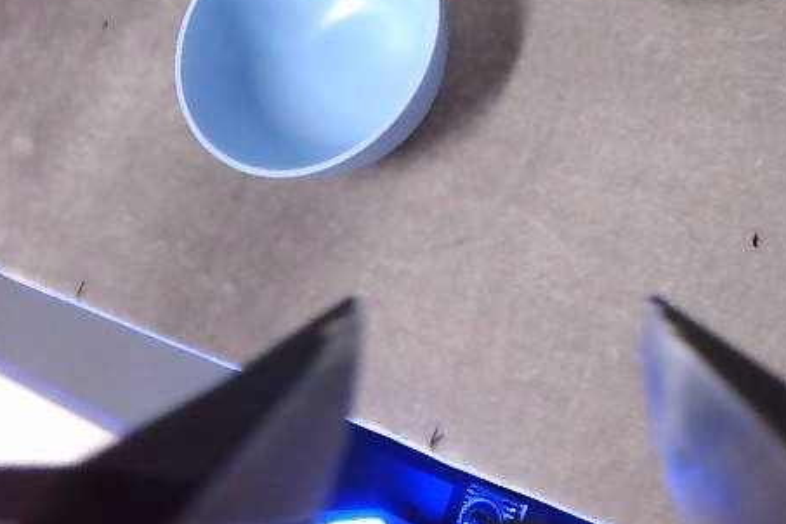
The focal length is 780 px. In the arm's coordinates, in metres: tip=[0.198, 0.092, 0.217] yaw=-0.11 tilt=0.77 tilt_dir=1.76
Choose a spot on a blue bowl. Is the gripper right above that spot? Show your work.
Blue bowl: pixel (313, 39)
Spot straight below the gripper: (637, 400)
Offset right in the image ~ -0.165 m
Offset up in the image ~ 0.188 m
Image right, in the arm's axes = (cos(yaw), sin(yaw)) = (cos(-0.11), sin(-0.11)) = (0.994, -0.110)
Image up, in the arm's axes = (-sin(yaw), cos(yaw)) = (0.110, 0.994)
Move = offset right * image right + offset up * image up = -0.165 * (0.994, -0.110) + 0.188 * (0.110, 0.994) = (-0.143, 0.205) m
Goal = tip + move = (0.198, 0.092) + (-0.143, 0.205) = (0.055, 0.297) m
Distance to move = sqrt((-0.143)**2 + 0.205**2) = 0.250 m
Lined up (within 0.02 m)? 0.250 >= 0.02, so no
